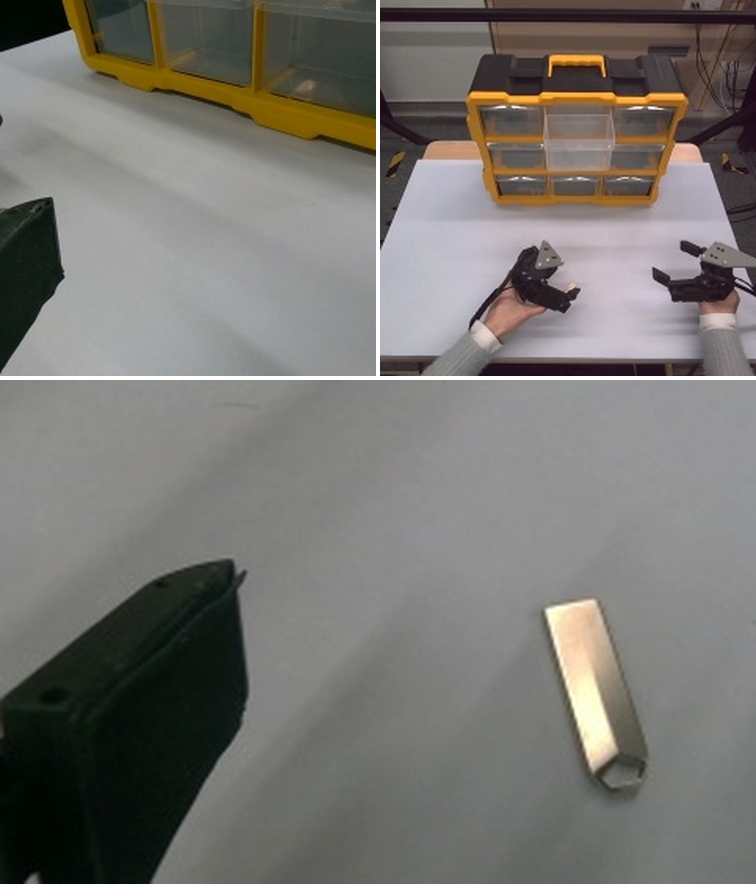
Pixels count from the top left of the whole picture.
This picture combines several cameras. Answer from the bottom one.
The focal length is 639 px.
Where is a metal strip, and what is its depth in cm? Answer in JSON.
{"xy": [593, 689], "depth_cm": 12.9}
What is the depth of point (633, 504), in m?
0.151
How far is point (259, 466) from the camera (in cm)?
15.4
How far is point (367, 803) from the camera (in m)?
0.120
